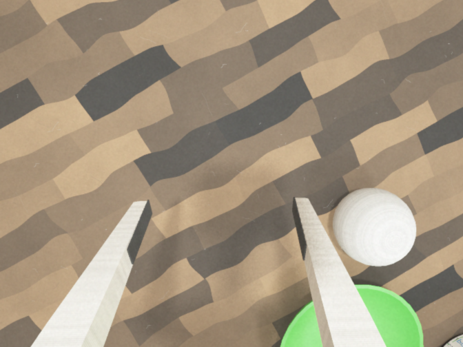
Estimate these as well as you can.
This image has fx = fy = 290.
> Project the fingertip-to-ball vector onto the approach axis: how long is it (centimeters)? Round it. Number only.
4
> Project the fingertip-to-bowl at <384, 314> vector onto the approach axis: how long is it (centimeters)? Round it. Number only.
5
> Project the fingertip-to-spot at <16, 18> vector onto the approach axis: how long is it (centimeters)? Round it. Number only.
13
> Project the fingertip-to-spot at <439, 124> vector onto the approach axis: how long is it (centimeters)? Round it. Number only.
13
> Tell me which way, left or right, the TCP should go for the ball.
right
